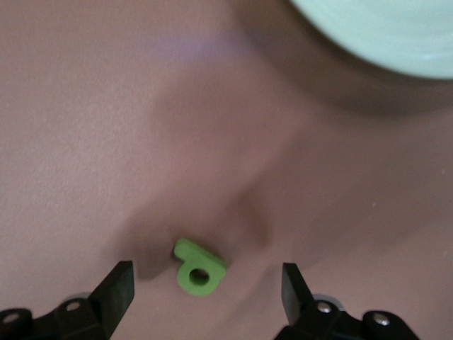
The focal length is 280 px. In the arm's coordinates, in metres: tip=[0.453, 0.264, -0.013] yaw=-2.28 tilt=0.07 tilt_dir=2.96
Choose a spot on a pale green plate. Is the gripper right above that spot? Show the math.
Pale green plate: at (403, 35)
Spot straight below the gripper: (210, 270)
Error right in the picture ≈ 0.096 m
Error up in the picture ≈ 0.128 m
Picture right, in the arm's axes = (cos(yaw), sin(yaw)) = (cos(-2.28), sin(-2.28)) = (-0.651, -0.759)
Picture up, in the arm's axes = (-sin(yaw), cos(yaw)) = (0.759, -0.651)
Move = error right · picture right + error up · picture up = 0.096 · (-0.651, -0.759) + 0.128 · (0.759, -0.651) = (0.035, -0.156) m
Goal = tip + move = (0.453, 0.264) + (0.035, -0.156) = (0.488, 0.108) m
Distance to move = √(0.035² + (-0.156)²) = 0.160 m
Lined up (within 0.02 m)? 0.160 ≥ 0.02, so no
